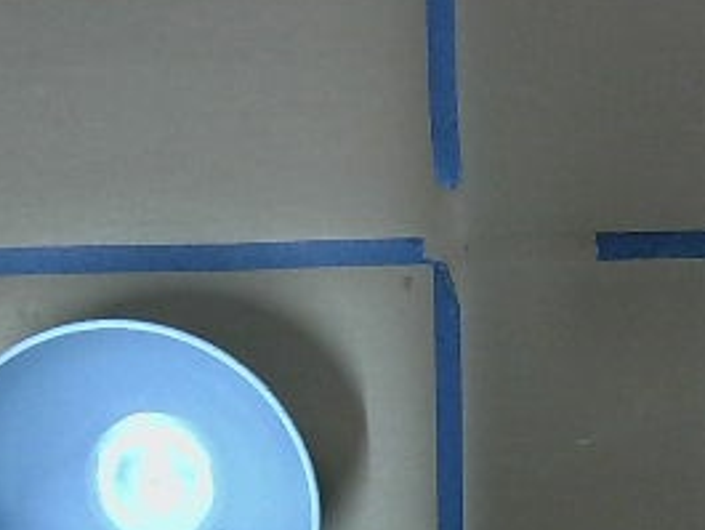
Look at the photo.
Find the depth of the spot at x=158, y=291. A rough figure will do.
Looks like 472 millimeters.

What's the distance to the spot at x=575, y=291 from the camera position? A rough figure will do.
Depth: 460 millimeters.

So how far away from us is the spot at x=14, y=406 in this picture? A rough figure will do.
Roughly 448 millimeters from the viewpoint.

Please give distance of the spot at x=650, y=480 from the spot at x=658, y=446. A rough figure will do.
The distance is about 14 millimeters.

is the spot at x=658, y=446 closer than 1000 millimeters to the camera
yes

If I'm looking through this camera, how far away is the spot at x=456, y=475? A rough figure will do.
468 millimeters.

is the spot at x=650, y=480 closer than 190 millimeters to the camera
no

